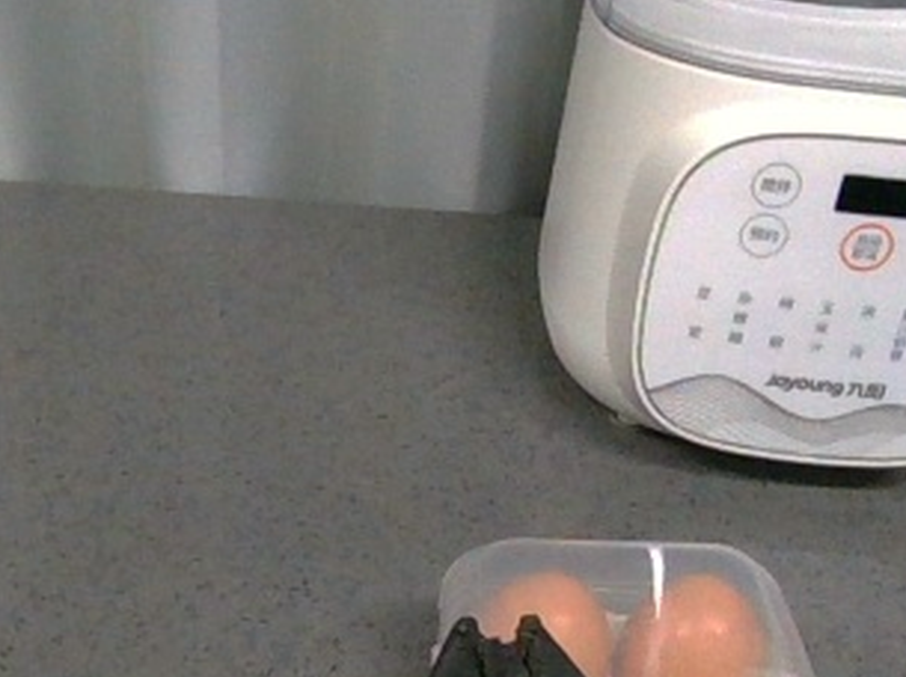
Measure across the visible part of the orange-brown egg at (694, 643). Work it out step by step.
True size ≈ 4.0 cm
Endpoints: (615, 670), (759, 622)
Apparent size = √((759 − 615)² + (670 − 622)²) = 152 px
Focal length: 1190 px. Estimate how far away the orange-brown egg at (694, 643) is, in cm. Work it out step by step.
Distance = focal length × true size ÷ apparent size = 1190 × 4.0 ÷ 152 = 31.3 cm
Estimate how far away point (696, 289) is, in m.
0.435
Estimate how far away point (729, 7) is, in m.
0.433
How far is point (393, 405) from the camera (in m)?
0.523
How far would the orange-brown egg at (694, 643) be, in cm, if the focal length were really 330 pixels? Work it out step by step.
Distance = focal length × true size ÷ apparent size = 330 × 4.0 ÷ 152 = 8.7 cm
